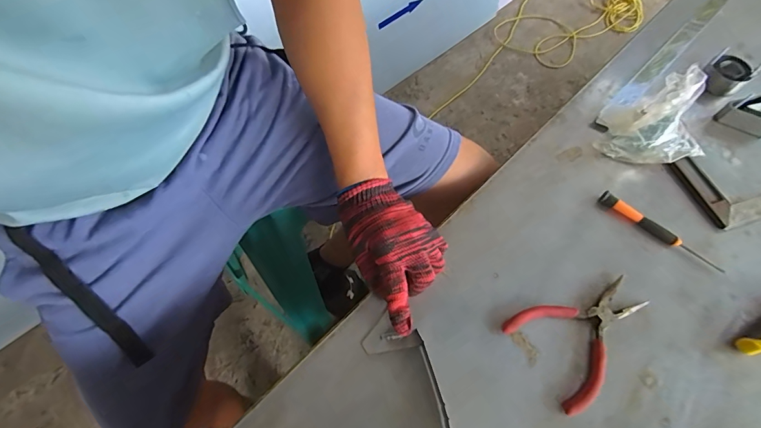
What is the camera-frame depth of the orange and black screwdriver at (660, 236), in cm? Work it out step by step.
Opposite edges: (601, 194), (723, 273)
Real size across the line of sight ~ 16.9 cm
Size in the image = sqrt((723 - 601)**2 + (273 - 194)**2) = 145 px
Focal length ~ 390 px
Distance = focal length * real size / size in the image = 390 * 16.9 / 145 = 45.5 cm
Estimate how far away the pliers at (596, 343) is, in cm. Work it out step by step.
Opposite edges: (623, 275), (567, 415)
Real size across the line of sight ~ 15.5 cm
Size in the image = sqrt((623 - 567)**2 + (415 - 275)**2) = 151 px
Distance = focal length * real size / size in the image = 390 * 15.5 / 151 = 40.0 cm
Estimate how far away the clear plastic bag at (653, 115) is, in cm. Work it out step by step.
Opposite edges: (593, 146), (700, 146)
Real size across the line of sight ~ 13.4 cm
Size in the image = 700 - 593 = 107 px
Distance = focal length * real size / size in the image = 390 * 13.4 / 107 = 48.8 cm
